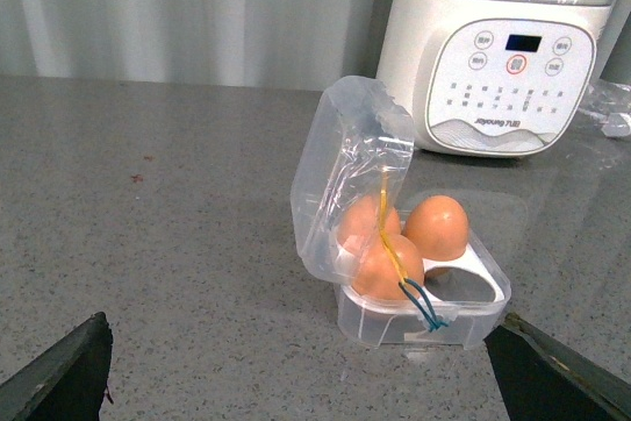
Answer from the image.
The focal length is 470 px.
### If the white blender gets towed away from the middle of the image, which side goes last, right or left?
Left.

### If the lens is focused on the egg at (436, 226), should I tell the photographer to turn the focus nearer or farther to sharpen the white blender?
Farther.

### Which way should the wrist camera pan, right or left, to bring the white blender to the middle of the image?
Right.

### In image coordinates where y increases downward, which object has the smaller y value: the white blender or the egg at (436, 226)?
The white blender.

